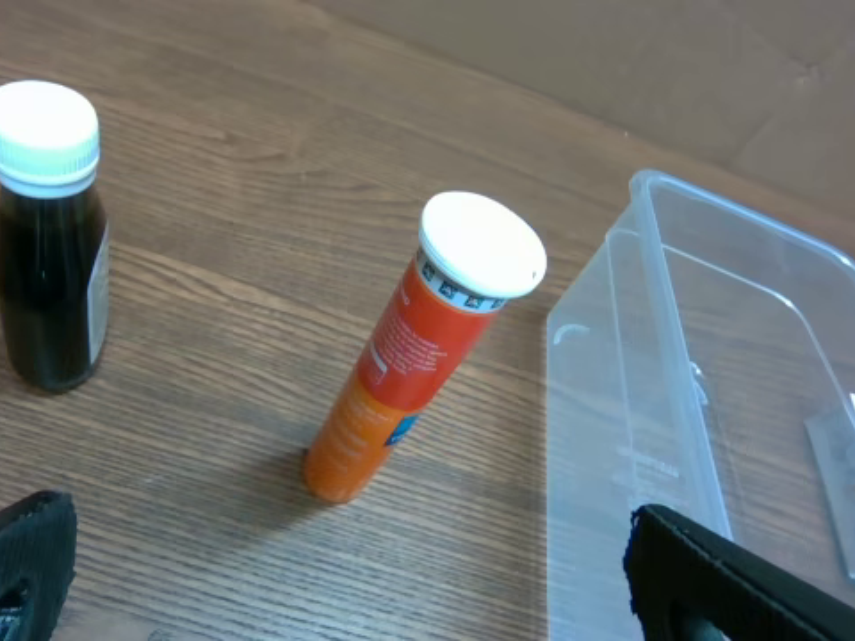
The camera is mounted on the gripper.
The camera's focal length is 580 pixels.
The gripper's remaining advance to be level with the bottle at (40, 118) is 96 millimetres.
To point straight at the bottle at (40, 118), the robot's hand shifts in its camera picture up.
The container at (725, 328) has a depth from the camera of 340 millimetres.
With the gripper as reference, the container at (725, 328) sits to the right.
